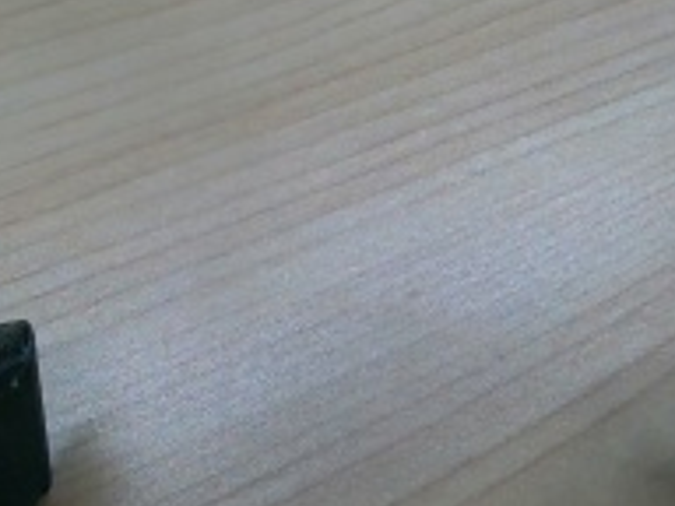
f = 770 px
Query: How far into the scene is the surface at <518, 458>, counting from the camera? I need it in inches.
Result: 4.0
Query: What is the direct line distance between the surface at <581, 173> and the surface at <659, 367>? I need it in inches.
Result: 1.4
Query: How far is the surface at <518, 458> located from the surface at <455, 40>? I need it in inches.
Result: 3.1
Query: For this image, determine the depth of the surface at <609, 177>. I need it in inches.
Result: 5.0
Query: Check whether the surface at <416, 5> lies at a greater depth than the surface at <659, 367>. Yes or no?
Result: yes
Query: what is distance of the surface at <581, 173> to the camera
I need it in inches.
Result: 5.0
